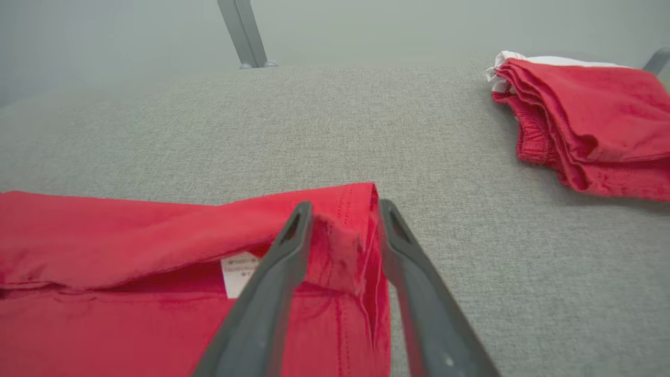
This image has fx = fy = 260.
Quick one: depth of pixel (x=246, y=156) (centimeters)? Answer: 23.3cm or so.
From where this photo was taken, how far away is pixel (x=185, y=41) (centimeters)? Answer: About 63.2cm.
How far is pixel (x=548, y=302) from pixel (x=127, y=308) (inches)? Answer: ~10.0in
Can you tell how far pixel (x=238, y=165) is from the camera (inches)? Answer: Approximately 8.9in.
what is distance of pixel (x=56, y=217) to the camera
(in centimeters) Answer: It's about 20.9cm away.
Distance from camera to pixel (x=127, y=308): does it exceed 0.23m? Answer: no
